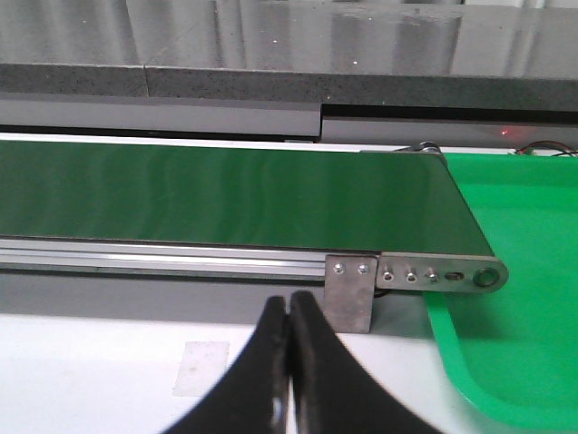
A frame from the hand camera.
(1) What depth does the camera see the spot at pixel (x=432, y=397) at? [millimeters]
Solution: about 285 millimeters
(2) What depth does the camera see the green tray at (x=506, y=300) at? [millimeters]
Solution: about 352 millimeters
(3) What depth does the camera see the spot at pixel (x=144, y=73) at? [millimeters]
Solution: about 551 millimeters
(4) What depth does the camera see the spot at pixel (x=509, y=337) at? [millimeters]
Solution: about 321 millimeters
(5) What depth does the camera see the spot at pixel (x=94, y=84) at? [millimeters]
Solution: about 562 millimeters
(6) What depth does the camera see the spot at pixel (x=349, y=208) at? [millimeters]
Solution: about 336 millimeters
